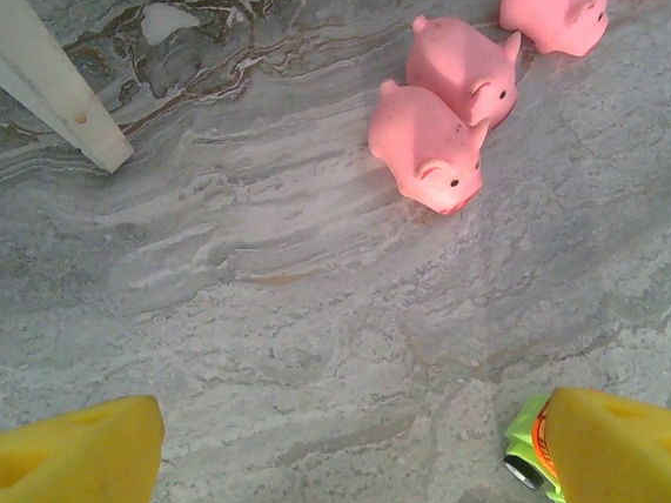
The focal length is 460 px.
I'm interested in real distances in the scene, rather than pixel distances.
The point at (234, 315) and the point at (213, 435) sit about 3.8 cm from each other.
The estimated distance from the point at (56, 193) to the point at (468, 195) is 14.2 cm.
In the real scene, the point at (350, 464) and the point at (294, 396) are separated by 2.8 cm, point to point.
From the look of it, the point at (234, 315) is 15.6 cm from the camera.
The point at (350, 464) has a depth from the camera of 14.8 cm.
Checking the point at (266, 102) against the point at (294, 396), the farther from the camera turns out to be the point at (266, 102).
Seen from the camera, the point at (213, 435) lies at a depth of 14.6 cm.
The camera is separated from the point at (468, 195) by 16.0 cm.
